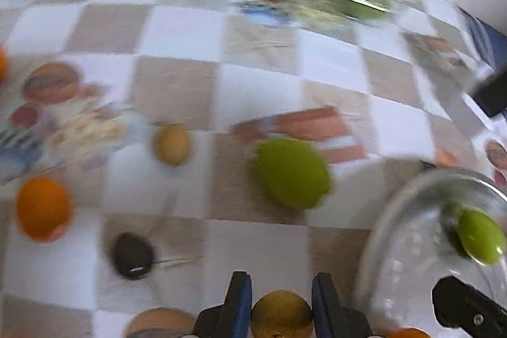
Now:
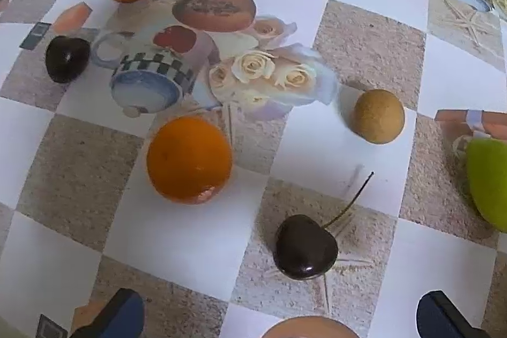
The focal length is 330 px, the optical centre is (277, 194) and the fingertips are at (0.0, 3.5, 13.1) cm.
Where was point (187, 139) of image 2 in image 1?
[37, 195]
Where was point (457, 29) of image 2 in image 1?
[252, 51]
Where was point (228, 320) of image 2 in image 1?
[96, 324]
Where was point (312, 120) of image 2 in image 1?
[127, 160]
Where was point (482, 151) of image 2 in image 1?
[266, 151]
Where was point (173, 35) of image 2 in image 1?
[24, 113]
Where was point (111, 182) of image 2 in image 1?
out of view
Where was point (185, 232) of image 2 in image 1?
[53, 264]
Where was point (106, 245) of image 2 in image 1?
[3, 287]
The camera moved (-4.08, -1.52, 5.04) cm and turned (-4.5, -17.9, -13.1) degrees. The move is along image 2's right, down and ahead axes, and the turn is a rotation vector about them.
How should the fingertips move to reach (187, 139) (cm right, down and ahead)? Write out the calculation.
In image 1: (37, 195)
Lens distortion: too large to triangulate
Estimated depth: about 12.5 cm
Right of the camera: about -3.6 cm
Down from the camera: about -2.2 cm
From the fingertips = (right, down, depth) - fingertips = (-3.6, -2.2, 12.5) - (0.0, 3.5, 13.1) = (-3.6, -5.7, -0.6) cm
Would the fingertips close on that exact spot? no
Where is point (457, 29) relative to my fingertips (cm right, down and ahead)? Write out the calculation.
In image 1: (252, 51)
Lens distortion: too large to triangulate
Estimated depth: about 18.4 cm
Right of the camera: about 12.6 cm
Down from the camera: about -11.6 cm
From the fingertips = (right, down, depth) - fingertips = (12.6, -11.6, 18.4) - (0.0, 3.5, 13.1) = (12.6, -15.1, 5.3) cm
Would the fingertips close on that exact spot? no
